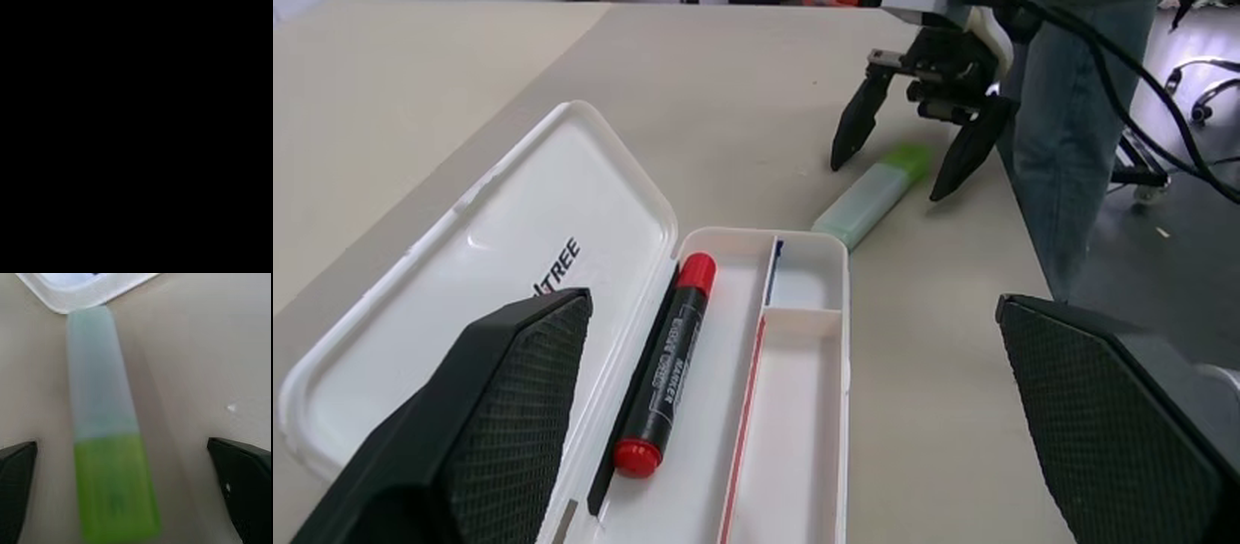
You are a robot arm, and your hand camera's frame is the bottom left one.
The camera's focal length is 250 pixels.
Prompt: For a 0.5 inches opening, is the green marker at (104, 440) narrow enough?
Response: no

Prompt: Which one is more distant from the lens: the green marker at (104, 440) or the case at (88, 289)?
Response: case

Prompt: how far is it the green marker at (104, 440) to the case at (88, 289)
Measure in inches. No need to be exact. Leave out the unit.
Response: 3

